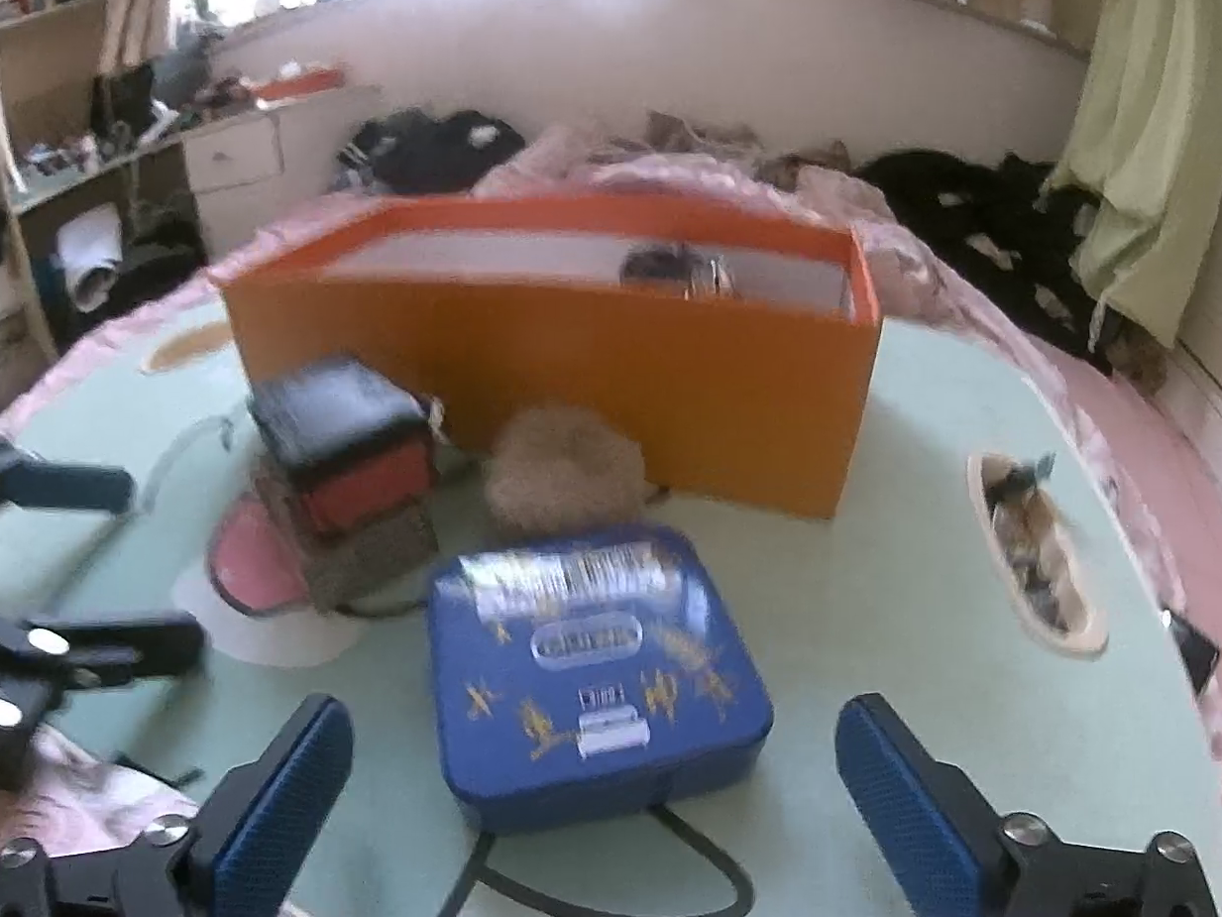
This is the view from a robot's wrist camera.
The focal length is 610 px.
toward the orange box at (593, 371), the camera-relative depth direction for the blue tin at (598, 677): farther
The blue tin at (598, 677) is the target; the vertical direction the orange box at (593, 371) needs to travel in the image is down.
